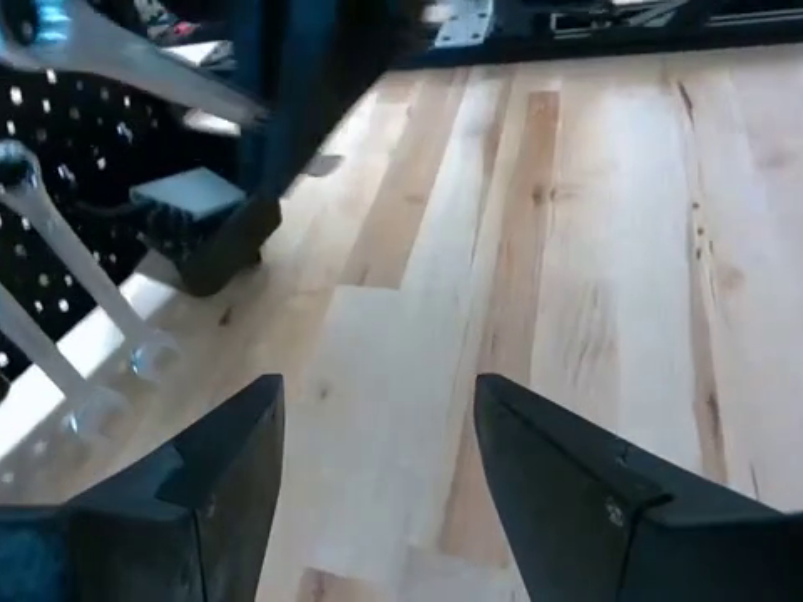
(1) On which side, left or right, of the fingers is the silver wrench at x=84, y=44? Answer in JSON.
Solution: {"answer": "left"}
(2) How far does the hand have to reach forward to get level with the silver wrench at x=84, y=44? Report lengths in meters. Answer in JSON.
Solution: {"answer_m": 0.032}
